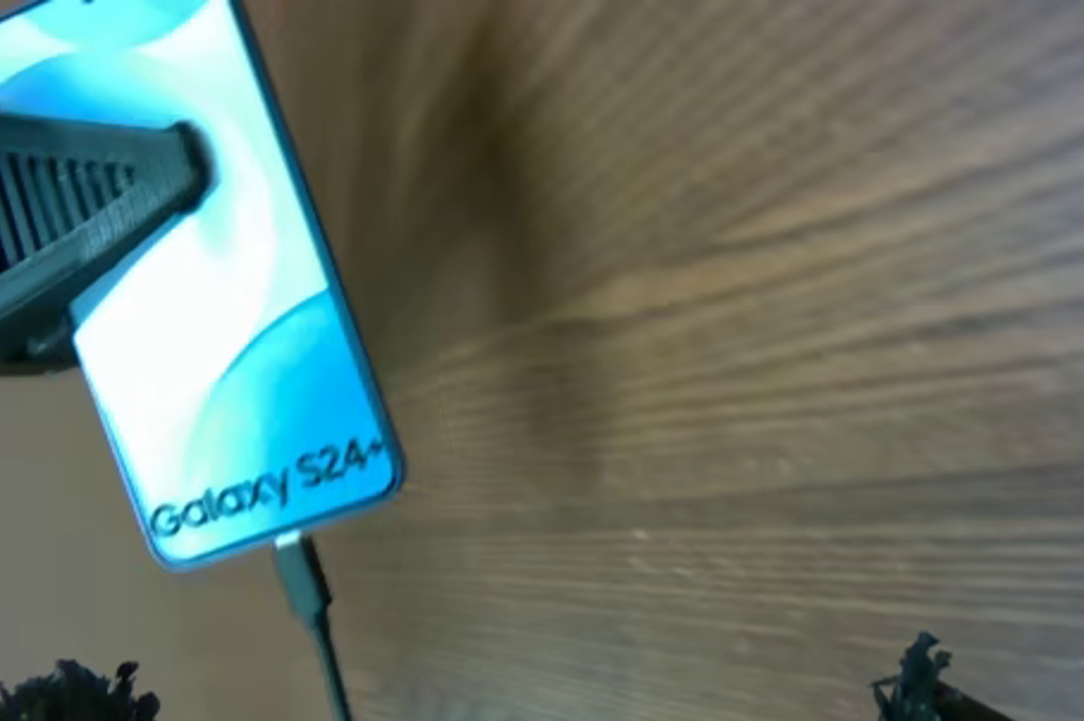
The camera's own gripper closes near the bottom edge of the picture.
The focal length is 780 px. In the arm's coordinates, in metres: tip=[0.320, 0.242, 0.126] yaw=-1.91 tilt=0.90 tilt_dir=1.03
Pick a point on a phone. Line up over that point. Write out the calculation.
Phone: at (220, 354)
Going straight down, the gripper lands at: (972, 479)
Gap right in the picture: about -0.138 m
Gap up in the picture: about 0.022 m
Picture right, in the arm's axes = (cos(yaw), sin(yaw)) = (cos(-1.91), sin(-1.91)) = (-0.333, -0.943)
Picture up, in the arm's axes = (-sin(yaw), cos(yaw)) = (0.943, -0.333)
Move = gap right * picture right + gap up * picture up = -0.138 * (-0.333, -0.943) + 0.022 * (0.943, -0.333) = (0.067, 0.123) m
New position = tip + move = (0.320, 0.242) + (0.067, 0.123) = (0.387, 0.365) m
Distance to move = sqrt(0.067^2 + 0.123^2) = 0.140 m
Already lined up (within 0.02 m)? 0.140 >= 0.02, so no
